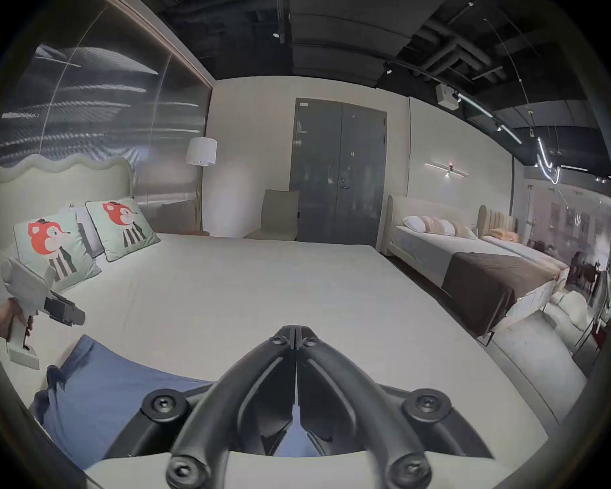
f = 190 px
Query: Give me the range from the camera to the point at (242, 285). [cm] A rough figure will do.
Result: 63 cm
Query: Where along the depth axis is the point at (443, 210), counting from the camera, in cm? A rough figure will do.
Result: 262 cm
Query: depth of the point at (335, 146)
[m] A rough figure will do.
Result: 2.54 m
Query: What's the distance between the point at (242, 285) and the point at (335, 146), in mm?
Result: 2577 mm
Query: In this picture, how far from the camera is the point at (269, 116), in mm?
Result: 2354 mm
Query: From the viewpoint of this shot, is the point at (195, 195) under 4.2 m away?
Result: yes
